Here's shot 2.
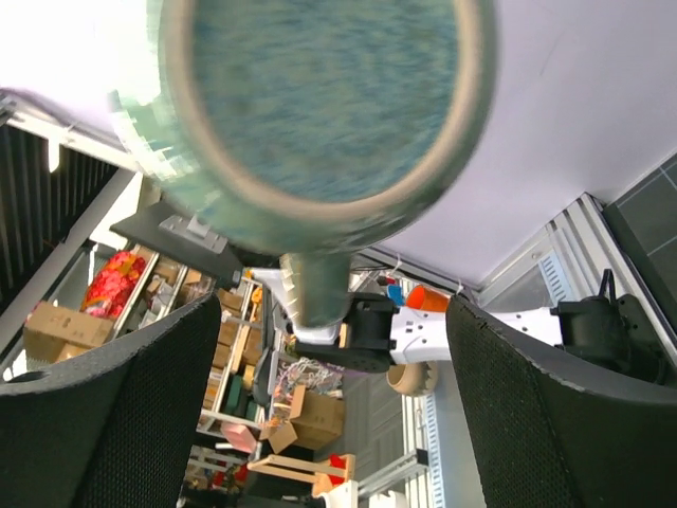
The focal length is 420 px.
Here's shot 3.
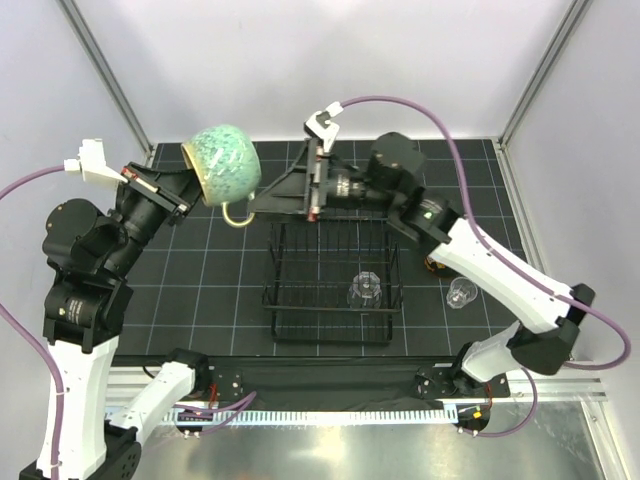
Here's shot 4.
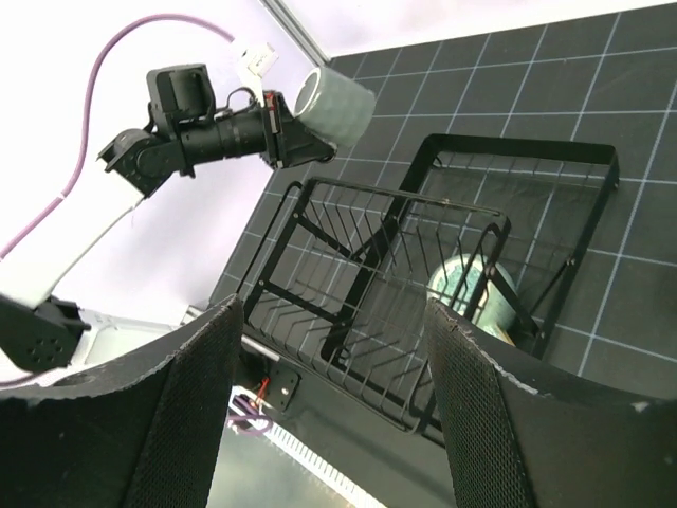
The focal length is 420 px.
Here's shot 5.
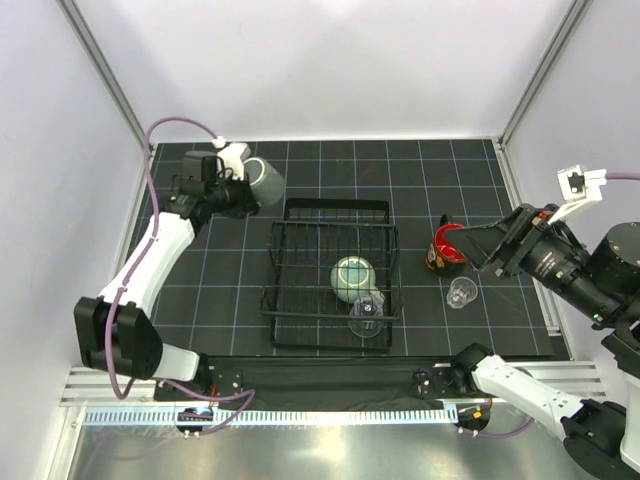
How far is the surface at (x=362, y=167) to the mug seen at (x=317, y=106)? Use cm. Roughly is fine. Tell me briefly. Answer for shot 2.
2 centimetres or so.

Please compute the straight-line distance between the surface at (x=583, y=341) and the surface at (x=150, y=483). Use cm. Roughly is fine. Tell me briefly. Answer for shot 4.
Approximately 54 centimetres.

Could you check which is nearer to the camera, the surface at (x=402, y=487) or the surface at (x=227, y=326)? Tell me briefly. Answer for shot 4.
The surface at (x=227, y=326), it seems.

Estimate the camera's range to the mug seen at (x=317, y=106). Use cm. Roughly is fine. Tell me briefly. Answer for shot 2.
Looks like 11 centimetres.

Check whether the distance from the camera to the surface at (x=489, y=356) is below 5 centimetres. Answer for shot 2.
no

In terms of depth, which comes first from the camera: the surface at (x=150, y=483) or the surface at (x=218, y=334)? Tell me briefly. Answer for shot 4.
That would be the surface at (x=150, y=483).

